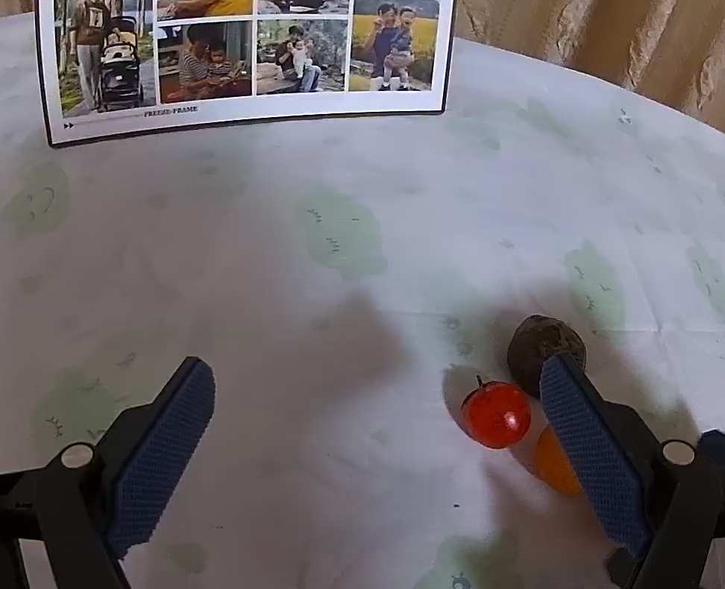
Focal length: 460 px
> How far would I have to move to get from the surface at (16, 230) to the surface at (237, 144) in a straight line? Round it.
The distance is about 15 cm.
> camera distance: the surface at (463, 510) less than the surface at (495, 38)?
yes
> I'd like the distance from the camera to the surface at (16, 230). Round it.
Depth: 20 cm.
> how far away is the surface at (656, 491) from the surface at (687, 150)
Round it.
49 cm or so.
